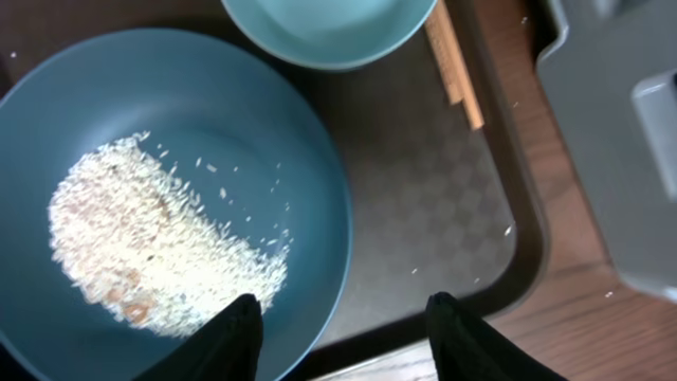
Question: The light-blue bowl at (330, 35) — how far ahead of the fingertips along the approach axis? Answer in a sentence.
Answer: Projected onto the approach axis, the distance from the fingertips to the light-blue bowl at (330, 35) comes to 16.4cm.

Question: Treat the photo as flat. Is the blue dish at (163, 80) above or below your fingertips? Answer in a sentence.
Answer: The blue dish at (163, 80) appears above the fingertips in the photo.

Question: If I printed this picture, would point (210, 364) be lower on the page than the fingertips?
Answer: Yes.

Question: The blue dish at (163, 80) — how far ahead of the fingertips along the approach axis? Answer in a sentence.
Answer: Projected onto the approach axis, the distance from the fingertips to the blue dish at (163, 80) comes to 13.3cm.

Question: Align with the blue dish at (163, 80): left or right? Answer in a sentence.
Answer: Measured against the claw, the blue dish at (163, 80) lies left.

